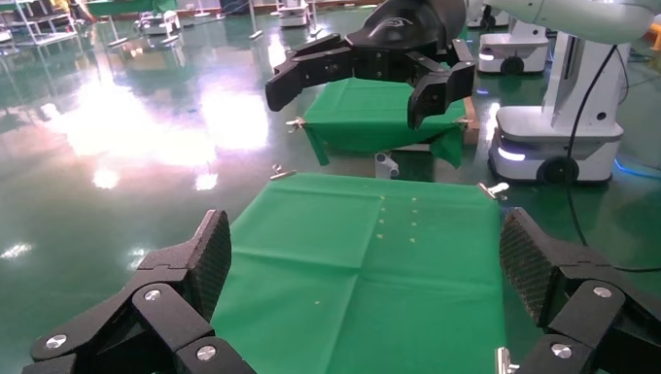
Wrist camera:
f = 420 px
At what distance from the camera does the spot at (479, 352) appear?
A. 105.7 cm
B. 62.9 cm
B. 62.9 cm
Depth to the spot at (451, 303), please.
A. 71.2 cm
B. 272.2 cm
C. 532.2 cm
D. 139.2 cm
A. 71.2 cm
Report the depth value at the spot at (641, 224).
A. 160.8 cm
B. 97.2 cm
A. 160.8 cm
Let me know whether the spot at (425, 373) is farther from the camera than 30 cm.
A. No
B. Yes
B. Yes
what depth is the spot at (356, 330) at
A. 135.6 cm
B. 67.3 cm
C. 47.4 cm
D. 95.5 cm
B. 67.3 cm
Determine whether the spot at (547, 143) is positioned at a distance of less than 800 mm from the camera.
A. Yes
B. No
B. No
